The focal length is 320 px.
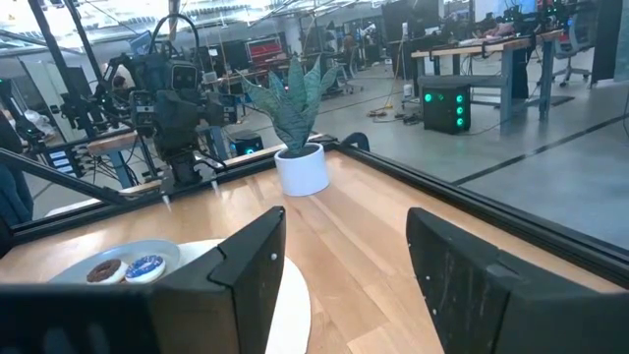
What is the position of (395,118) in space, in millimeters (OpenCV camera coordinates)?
(1130, -803, 4444)

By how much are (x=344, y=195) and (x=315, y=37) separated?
14.109ft

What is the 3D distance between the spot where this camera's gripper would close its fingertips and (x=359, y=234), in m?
0.345

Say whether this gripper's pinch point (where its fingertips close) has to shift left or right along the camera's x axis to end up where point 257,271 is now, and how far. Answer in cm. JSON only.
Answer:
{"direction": "left", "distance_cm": 2.5}

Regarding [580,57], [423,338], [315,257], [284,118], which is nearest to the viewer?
[423,338]

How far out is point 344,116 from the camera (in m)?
4.833

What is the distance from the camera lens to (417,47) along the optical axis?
14.192 ft

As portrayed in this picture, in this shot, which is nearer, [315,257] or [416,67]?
[315,257]

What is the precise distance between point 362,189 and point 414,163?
2590mm

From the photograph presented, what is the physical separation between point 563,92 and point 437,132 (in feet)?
6.573

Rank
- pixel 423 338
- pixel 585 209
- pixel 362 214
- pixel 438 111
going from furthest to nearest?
pixel 438 111 → pixel 585 209 → pixel 362 214 → pixel 423 338

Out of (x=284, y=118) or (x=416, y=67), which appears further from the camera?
(x=416, y=67)

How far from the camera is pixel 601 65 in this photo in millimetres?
3838

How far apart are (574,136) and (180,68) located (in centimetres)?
355.4

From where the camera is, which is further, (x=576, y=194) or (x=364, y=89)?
(x=364, y=89)

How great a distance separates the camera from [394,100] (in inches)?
185.68

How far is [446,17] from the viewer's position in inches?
153.96

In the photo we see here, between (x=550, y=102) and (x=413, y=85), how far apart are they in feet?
5.528

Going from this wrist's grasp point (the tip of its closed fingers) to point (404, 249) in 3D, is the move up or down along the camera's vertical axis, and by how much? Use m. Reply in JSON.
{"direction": "down", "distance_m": 0.072}

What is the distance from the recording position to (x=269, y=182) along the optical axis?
69.8 centimetres

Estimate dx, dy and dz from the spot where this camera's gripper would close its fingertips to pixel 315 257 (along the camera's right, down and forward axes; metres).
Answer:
(-0.009, 0.086, 0.305)

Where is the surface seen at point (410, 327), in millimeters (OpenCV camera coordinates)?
(87, 138, 289)

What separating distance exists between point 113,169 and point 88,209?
145.6 centimetres

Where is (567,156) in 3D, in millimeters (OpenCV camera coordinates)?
(2077, -158, 2590)

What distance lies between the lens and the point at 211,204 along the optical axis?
64.6cm

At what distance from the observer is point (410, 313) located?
0.997 ft

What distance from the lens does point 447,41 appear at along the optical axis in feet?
12.987
